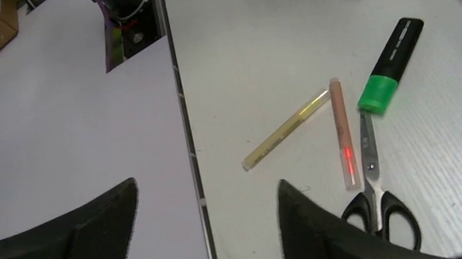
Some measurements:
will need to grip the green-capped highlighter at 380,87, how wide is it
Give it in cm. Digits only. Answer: 2.5
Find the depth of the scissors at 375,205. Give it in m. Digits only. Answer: 0.292
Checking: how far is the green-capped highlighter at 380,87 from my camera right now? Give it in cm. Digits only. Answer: 31.7
